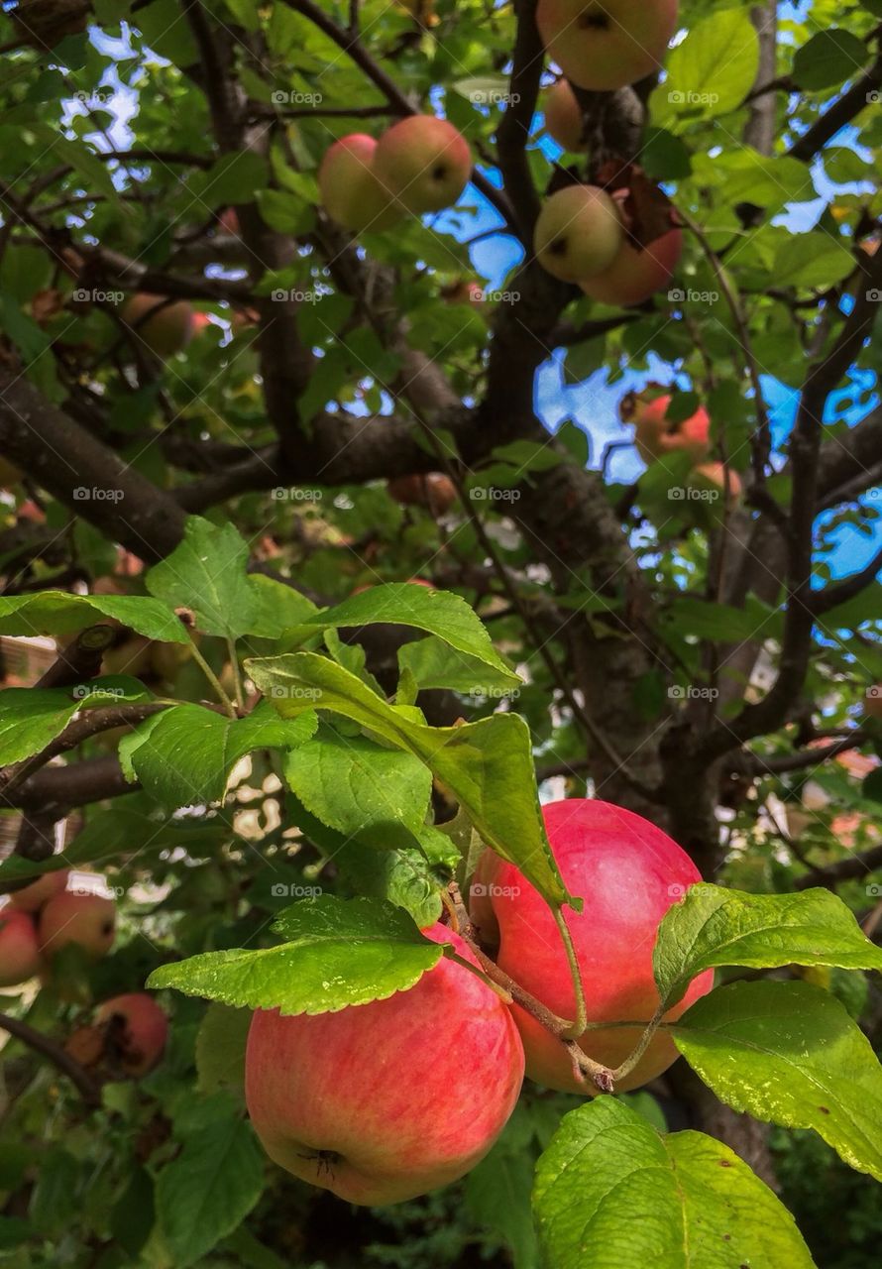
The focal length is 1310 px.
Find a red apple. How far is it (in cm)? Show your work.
Pixel: (600, 933)
Edges: (587, 1091), (602, 803)
Size in the image = sqrt((602 - 587)^2 + (1091 - 803)^2) = 288 px
True size: about 7.6 cm
Distance from the camera = focal length * true size / size in the image = 1310 * 7.6 / 288 = 34.6 cm
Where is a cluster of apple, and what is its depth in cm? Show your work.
Pixel: (470, 1080)
Edges: (279, 1164), (687, 856)
Size in the image = sqrt((687 - 279)^2 + (1164 - 856)^2) = 511 px
True size: about 12.7 cm
Distance from the camera = focal length * true size / size in the image = 1310 * 12.7 / 511 = 32.6 cm
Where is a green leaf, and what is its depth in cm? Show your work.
Pixel: (444, 751)
Edges: (254, 660), (569, 896)
Size in the image = sqrt((569 - 254)^2 + (896 - 660)^2) = 394 px
True size: about 8.8 cm
Distance from the camera = focal length * true size / size in the image = 1310 * 8.8 / 394 = 29.3 cm
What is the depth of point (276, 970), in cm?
27.0
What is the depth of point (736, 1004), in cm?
30.3
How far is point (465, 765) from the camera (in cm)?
29.2
